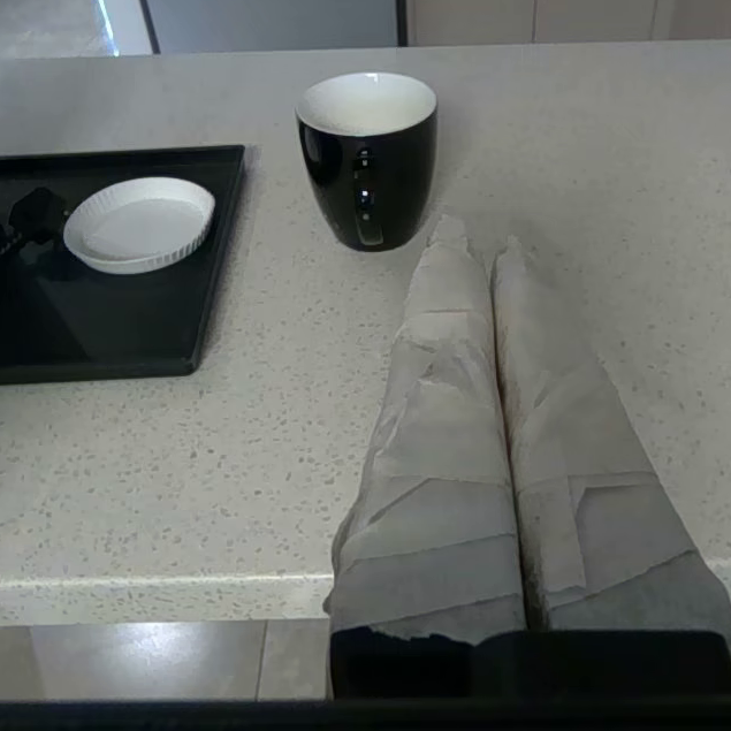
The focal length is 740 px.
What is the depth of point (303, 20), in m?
1.83
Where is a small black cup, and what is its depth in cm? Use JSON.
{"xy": [366, 113], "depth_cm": 50.3}
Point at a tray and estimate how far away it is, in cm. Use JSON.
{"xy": [44, 320], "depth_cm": 45.1}
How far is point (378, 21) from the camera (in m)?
1.83
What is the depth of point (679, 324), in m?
0.44
